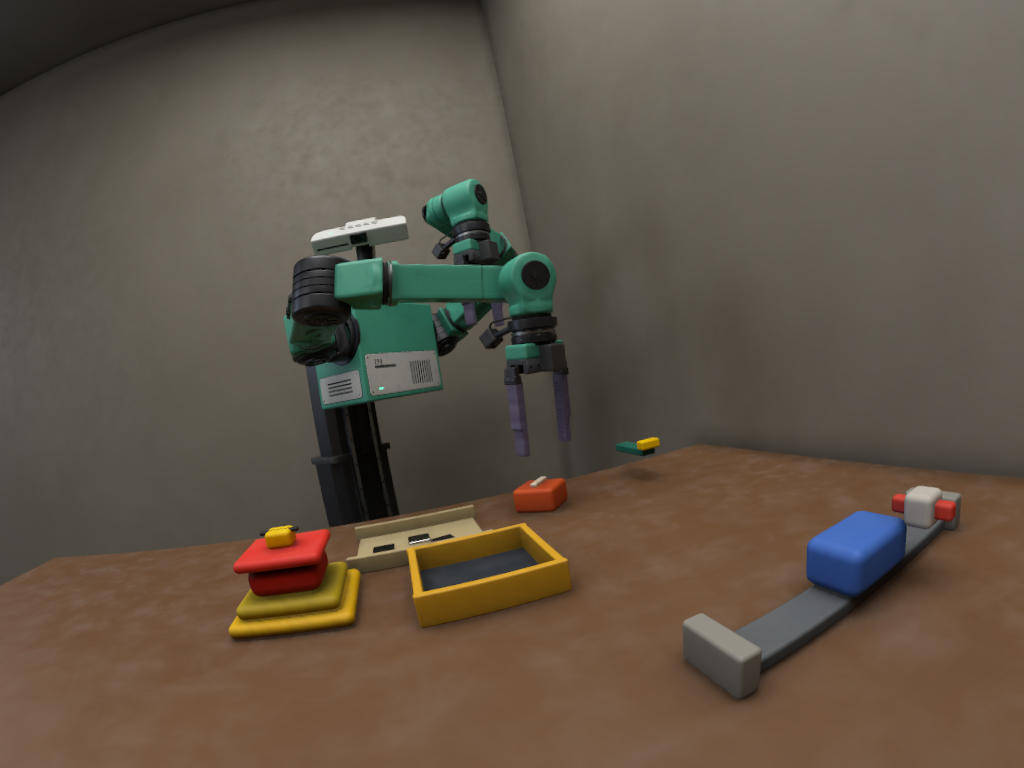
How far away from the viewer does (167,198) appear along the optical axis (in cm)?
126.1

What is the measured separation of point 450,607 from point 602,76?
1.090m

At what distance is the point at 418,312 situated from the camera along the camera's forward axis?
3.468 ft

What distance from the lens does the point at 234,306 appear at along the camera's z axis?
1331mm

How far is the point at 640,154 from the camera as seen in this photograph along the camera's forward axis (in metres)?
0.859

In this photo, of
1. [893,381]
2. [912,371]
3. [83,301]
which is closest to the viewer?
[912,371]

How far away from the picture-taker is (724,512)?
46.7 cm

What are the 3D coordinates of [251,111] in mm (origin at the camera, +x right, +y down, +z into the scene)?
(-969, -1014, 1342)

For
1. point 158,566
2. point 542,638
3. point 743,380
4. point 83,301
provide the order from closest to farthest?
point 542,638 → point 158,566 → point 743,380 → point 83,301

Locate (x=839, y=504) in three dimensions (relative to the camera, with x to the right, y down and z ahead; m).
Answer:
(0.340, 0.125, 0.391)

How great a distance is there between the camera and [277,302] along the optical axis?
53.96 inches

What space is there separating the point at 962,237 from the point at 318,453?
158.0cm

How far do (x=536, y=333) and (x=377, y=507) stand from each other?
27.83 inches

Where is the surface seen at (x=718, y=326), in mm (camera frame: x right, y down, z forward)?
(358, -100, 751)

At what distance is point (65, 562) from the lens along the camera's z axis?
1.661 feet

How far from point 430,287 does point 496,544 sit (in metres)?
0.358

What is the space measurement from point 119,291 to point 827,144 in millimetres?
1940

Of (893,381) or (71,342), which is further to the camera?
(71,342)

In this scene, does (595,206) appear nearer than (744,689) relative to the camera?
No

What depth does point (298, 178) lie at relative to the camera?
1.392m

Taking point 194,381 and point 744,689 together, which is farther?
point 194,381

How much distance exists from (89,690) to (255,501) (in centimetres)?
124.6

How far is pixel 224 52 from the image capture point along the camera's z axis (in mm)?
1301
